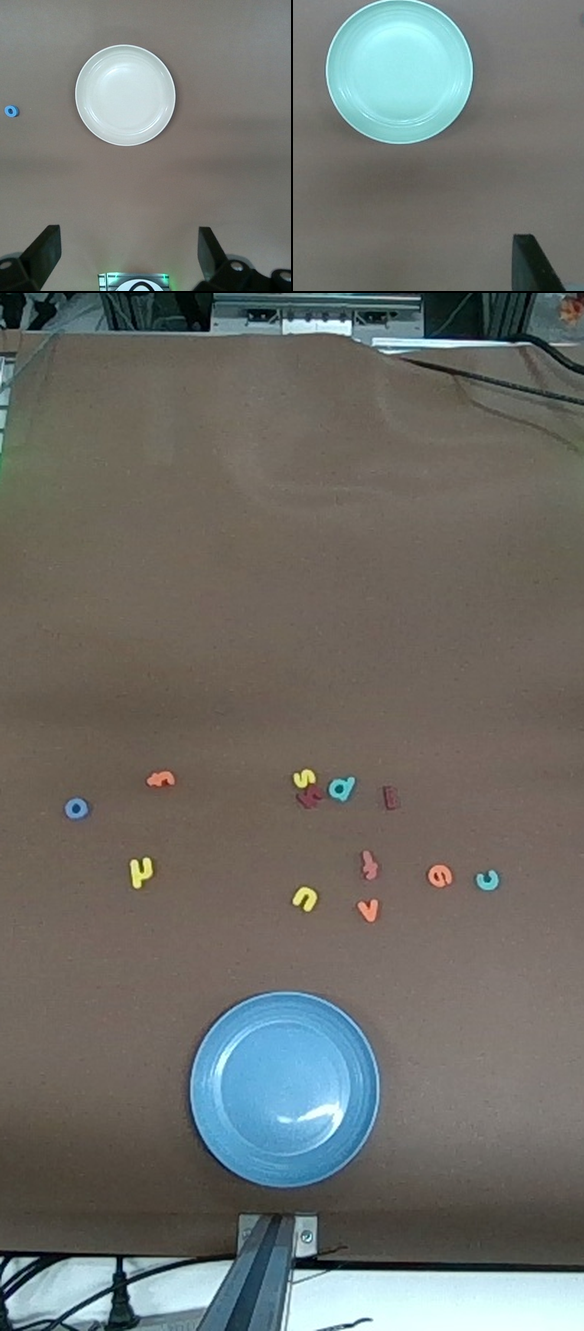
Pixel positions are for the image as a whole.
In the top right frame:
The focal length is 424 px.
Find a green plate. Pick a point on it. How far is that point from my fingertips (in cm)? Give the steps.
Where the fingertips would meet: at (388, 243), depth ~ 16.4 cm
Green plate: at (398, 70), depth ~ 58.5 cm
Forward = object depth - fingertip depth = 58.5 - 16.4 = 42.1 cm
Right of the fingertips ~ -1.3 cm
Down from the fingertips ~ -8.0 cm
Total distance = sqrt(forward**2 + right**2 + down**2) = sqrt(42.1**2 + (-1.3)**2 + (-8.0)**2) = 42.9 cm
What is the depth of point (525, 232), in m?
0.63
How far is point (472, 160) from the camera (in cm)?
61.2
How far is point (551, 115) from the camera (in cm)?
60.1
